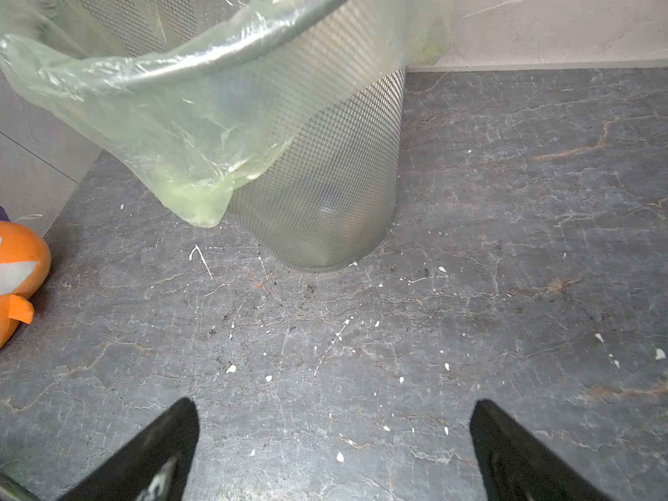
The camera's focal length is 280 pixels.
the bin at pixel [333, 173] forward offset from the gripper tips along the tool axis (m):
0.154
